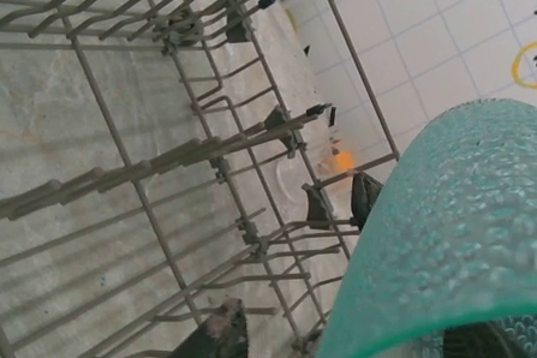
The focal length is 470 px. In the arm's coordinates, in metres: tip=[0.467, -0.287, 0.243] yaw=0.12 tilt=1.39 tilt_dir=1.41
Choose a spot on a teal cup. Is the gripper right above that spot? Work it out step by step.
Teal cup: at (521, 219)
Where the gripper would land: left of the image
Gap right in the image: about 0.002 m
Gap up in the image: about 0.012 m
Image right, in the arm's axes = (cos(yaw), sin(yaw)) = (cos(0.12), sin(0.12)) = (0.993, 0.120)
Image up, in the arm's axes = (-sin(yaw), cos(yaw)) = (-0.120, 0.993)
Move = gap right * image right + gap up * image up = 0.002 * (0.993, 0.120) + 0.012 * (-0.120, 0.993) = (0.001, 0.012) m
New position = tip + move = (0.467, -0.287) + (0.001, 0.012) = (0.468, -0.275) m
Distance to move = sqrt(0.001^2 + 0.012^2) = 0.012 m
Lined up (within 0.02 m)? 0.012 < 0.02, so yes
